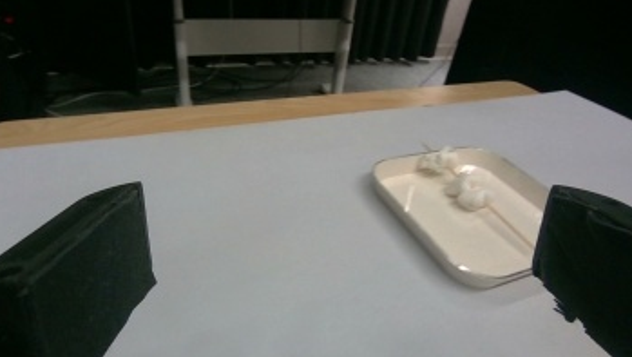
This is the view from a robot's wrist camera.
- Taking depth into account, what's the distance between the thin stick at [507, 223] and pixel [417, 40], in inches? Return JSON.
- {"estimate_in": 91.1}
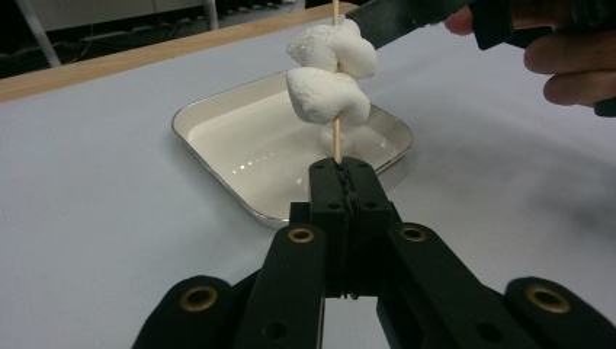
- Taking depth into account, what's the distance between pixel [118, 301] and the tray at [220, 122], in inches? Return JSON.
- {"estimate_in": 6.3}
